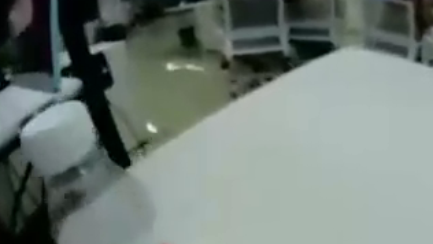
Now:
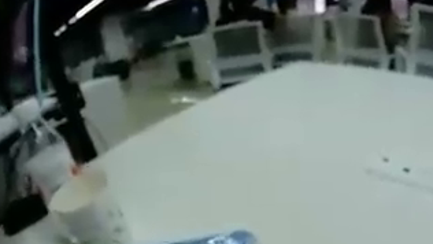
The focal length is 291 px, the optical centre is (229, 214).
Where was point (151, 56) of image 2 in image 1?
[149, 21]
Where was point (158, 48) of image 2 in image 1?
[157, 13]
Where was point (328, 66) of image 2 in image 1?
[385, 57]
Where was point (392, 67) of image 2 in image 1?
[419, 57]
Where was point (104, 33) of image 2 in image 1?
out of view
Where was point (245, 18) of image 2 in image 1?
out of view
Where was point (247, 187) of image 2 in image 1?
out of view
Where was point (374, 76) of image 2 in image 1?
out of view
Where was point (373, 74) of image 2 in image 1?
out of view
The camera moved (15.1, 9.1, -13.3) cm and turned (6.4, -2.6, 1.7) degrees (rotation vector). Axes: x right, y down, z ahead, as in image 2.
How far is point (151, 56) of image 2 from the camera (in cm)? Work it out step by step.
Same point in image 1: (149, 21)
Lens distortion: too large to triangulate
Estimated depth ≈ 374.6 cm
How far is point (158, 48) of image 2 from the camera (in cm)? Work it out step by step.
Same point in image 1: (157, 13)
Lens distortion: too large to triangulate
Estimated depth ≈ 369.9 cm
